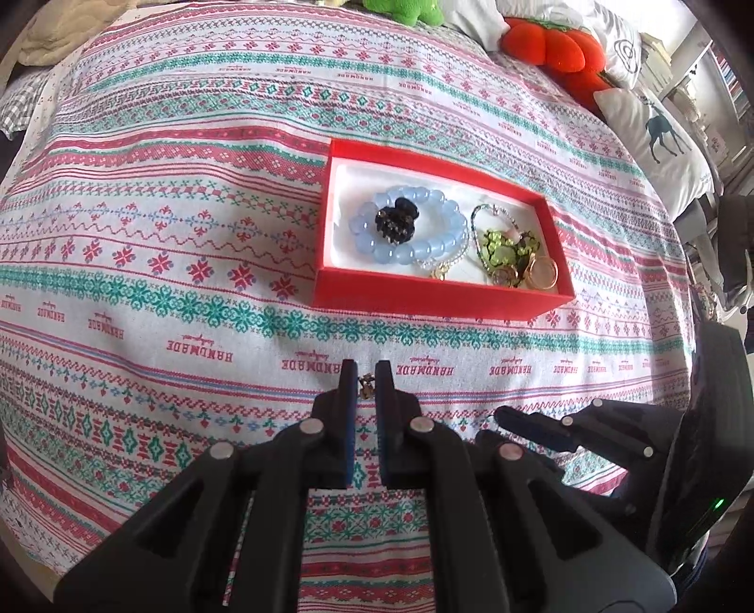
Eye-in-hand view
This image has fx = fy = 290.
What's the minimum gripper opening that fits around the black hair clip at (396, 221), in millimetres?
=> My estimate is 26mm.
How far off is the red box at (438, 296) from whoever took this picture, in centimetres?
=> Roughly 16.0cm from the viewpoint.
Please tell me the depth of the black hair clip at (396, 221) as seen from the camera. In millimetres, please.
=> The depth is 157mm.
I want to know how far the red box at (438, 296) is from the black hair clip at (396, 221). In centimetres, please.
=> It's about 4.8cm.
